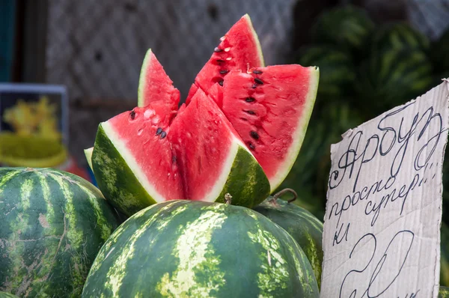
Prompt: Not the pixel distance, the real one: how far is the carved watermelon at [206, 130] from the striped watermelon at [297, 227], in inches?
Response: 6 in

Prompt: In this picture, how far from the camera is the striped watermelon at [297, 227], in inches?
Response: 37 in

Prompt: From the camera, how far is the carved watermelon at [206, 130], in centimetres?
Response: 94 cm

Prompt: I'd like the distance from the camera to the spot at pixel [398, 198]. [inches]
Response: 34 in

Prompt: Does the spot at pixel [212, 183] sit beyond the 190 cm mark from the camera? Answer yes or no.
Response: No

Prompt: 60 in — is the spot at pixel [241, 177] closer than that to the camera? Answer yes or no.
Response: Yes

